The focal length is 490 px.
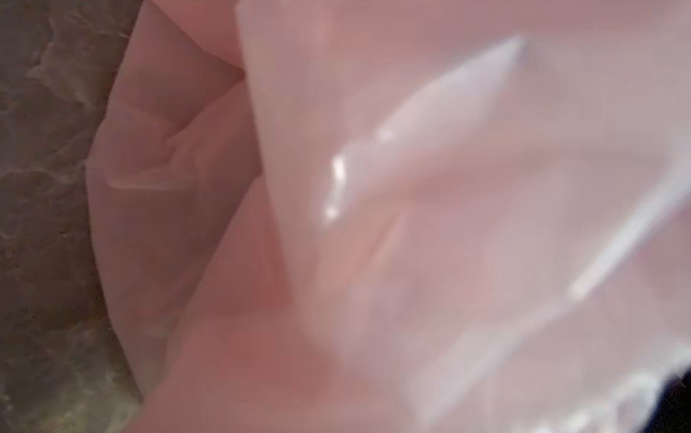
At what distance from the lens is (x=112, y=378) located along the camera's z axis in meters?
0.109

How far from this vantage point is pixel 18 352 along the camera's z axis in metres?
0.093

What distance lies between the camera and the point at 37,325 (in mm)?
95

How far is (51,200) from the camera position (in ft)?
0.309

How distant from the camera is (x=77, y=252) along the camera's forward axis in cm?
10.0

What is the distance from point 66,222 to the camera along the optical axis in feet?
0.318

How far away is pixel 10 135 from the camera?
0.283 feet

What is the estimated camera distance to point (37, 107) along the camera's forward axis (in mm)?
89
